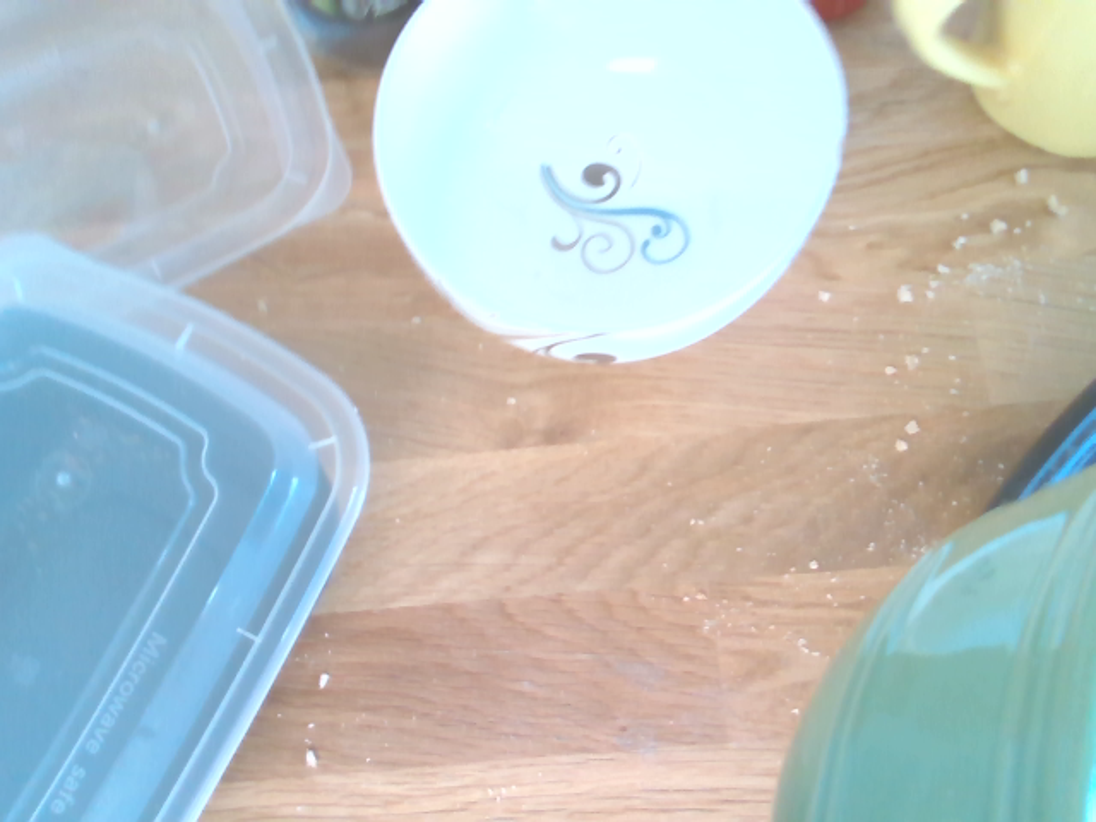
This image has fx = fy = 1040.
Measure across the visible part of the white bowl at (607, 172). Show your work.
True size ≈ 13.0 cm
Opposite edges: (381, 180), (834, 180)
Size in the image = 834 - 381 = 453 px
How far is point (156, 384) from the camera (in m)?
0.30
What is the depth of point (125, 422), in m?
0.30
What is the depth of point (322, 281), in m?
0.37
